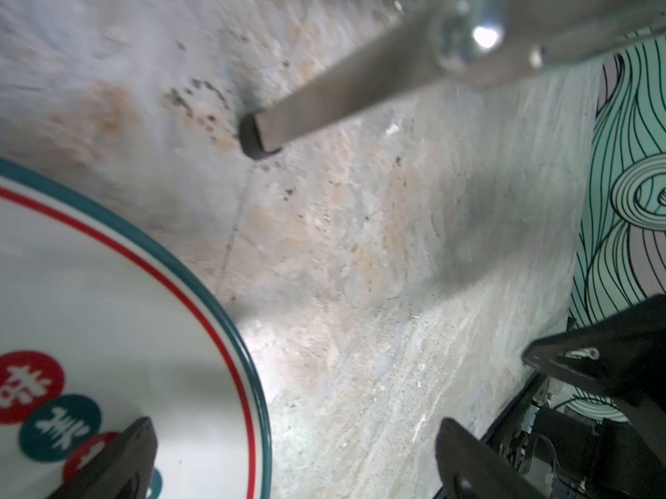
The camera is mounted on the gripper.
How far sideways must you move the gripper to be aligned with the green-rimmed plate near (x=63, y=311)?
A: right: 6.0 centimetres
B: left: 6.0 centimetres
B
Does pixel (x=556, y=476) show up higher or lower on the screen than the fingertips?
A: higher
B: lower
B
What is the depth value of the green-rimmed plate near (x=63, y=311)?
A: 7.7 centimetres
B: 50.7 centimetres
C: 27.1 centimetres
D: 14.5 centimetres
A
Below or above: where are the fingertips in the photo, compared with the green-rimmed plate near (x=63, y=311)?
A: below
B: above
A
